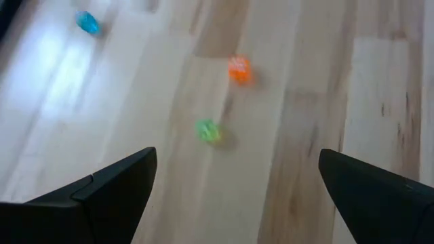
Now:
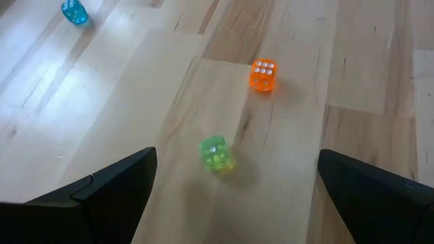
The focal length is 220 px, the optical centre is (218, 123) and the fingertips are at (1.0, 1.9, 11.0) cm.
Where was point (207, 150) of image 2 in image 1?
[201, 129]
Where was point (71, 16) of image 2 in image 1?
[85, 27]
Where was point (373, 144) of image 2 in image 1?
[316, 117]
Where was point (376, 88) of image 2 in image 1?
[323, 71]
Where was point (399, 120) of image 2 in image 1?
[337, 97]
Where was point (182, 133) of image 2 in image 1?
[183, 119]
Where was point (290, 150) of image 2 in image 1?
[259, 125]
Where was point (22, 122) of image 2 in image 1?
[66, 117]
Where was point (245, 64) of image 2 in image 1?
[226, 58]
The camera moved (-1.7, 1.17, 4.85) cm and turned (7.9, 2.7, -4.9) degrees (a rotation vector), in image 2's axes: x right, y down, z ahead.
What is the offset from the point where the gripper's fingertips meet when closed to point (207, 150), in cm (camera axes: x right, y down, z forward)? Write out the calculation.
Match in image 1: (201, 129)
Lens distortion: small
Corrected for the turn = (201, 129) rotated by (-7.9, -2.7, 4.9) degrees = (188, 158)
Parallax in x = 188 - 207 = -19 px
Pixels from centre = 188 - 218 = -30 px
Depth = (focal length * move right - pixels from centre * move ahead) / parallax = (220 * (-1.7) - (-30) * 4.85) / (-19) = (-374 - (-145.5)) / (-19) = -228.5 / (-19) = 12.0 cm
Right of the camera = (x - centre x) * depth / focal length = (207 - 218) * 12.0 / 220 = -0.6 cm
Down from the camera = (y - centre y) * depth / focal length = (150 - 123) * 12.0 / 220 = 1.5 cm
From the fingertips = (right, down, depth) - fingertips = (-0.6, 1.5, 12.0) - (1.0, 1.9, 11.0) = (-1.6, -0.4, 1.0) cm
Between the fingers? maybe
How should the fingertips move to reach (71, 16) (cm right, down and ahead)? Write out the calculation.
Match in image 1: (85, 27)
Lens distortion: small
Corrected for the turn = (85, 27) rotated by (-7.9, -2.7, 4.9) degrees = (85, 48)
Parallax in y = 48 - 16 = 32 px
Pixels from centre = 48 - 123 = -75 px
Depth = (focal length * move down - pixels from centre * move ahead) / parallax = (220 * 1.17 - (-75) * 4.85) / 32 = (257.4 - (-363.75)) / 32 = 621.15 / 32 = 19.4 cm
Right of the camera ≈ -13.2 cm
Down from the camera ≈ -9.6 cm
From the fingertips = (right, down, depth) - fingertips = (-13.2, -9.6, 19.4) - (1.0, 1.9, 11.0) = (-14.2, -11.5, 8.4) cm
Between the fingers? no
